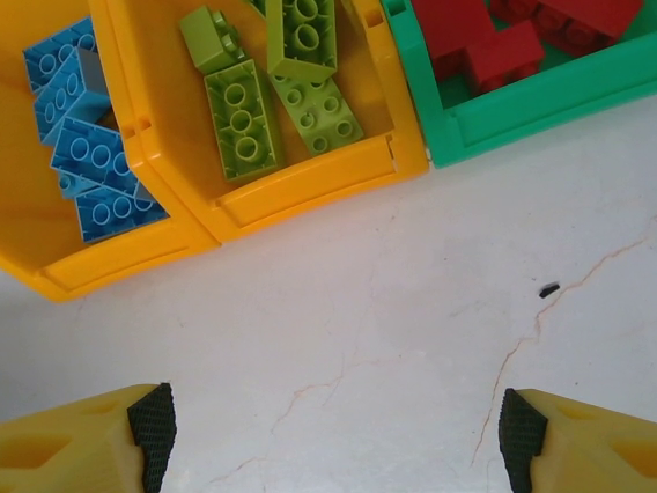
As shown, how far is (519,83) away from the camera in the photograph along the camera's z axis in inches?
7.70

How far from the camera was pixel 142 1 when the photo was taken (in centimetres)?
23.0

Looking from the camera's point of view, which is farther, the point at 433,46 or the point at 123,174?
the point at 123,174

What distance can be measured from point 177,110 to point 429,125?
126mm

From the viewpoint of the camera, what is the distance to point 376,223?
10.18 inches

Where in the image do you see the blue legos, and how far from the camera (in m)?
[90, 163], 0.259 m

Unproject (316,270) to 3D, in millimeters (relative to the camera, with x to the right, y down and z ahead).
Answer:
(-7, 14, 267)

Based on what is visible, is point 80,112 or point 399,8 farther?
point 80,112

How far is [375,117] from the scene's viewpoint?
0.26m

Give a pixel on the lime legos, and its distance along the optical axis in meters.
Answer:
[241, 118], 0.258 meters

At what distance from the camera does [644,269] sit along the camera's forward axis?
221 mm

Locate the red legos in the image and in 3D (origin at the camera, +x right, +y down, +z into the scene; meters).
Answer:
(473,27), at (0.068, -0.103, 0.212)

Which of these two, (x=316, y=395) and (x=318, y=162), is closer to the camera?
(x=318, y=162)

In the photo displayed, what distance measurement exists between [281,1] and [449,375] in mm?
211

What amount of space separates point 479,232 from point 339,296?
86 millimetres

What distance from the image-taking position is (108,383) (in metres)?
0.30

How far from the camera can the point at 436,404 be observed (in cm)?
24.6

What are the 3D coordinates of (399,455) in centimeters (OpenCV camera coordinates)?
(3.9, 11.6, 25.1)

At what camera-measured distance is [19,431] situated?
71mm

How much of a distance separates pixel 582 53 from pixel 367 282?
0.519 ft
